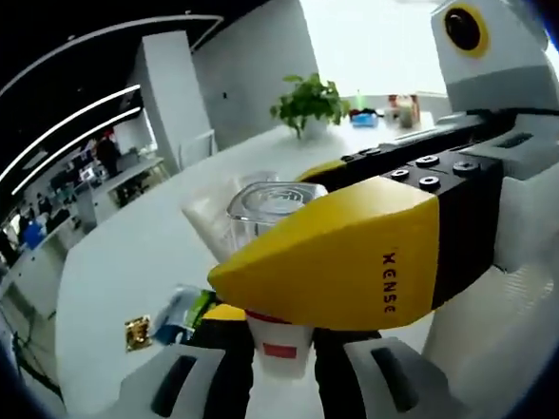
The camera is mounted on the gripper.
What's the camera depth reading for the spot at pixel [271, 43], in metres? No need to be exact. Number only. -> 2.0
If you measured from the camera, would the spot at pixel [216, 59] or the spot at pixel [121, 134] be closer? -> spot at pixel [216, 59]
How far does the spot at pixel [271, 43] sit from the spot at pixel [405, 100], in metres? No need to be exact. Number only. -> 2.2
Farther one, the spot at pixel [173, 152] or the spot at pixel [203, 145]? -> spot at pixel [173, 152]
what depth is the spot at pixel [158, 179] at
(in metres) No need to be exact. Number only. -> 2.9
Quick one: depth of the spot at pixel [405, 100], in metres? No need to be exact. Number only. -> 0.8
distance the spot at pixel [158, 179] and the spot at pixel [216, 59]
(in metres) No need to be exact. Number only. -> 2.3
